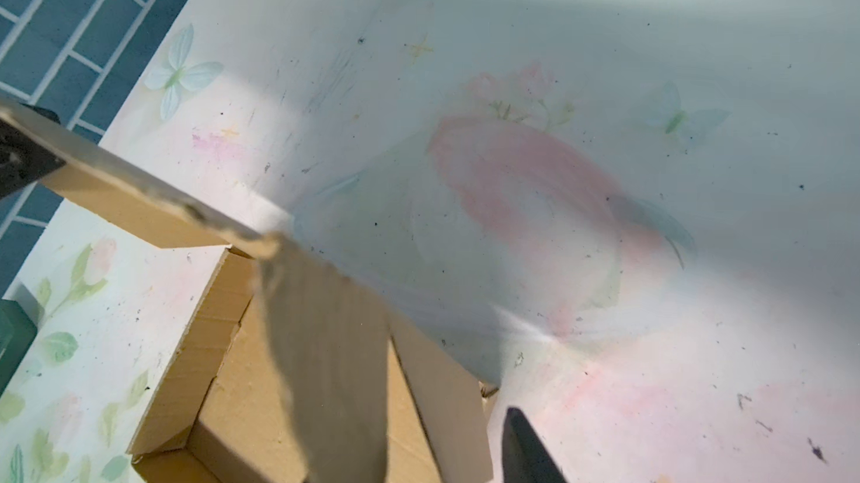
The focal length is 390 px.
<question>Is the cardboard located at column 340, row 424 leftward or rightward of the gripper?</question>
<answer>Confirmed: left.</answer>
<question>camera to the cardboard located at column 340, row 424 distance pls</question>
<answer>Depth: 0.078 meters.</answer>
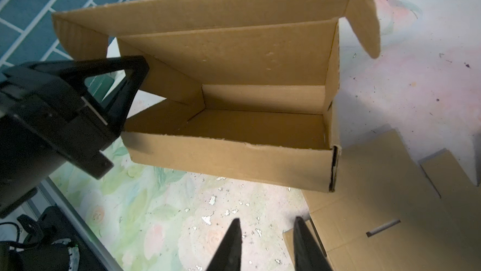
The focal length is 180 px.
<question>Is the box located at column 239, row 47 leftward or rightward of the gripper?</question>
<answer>Confirmed: left.</answer>
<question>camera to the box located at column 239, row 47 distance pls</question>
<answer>Depth: 0.156 meters.</answer>
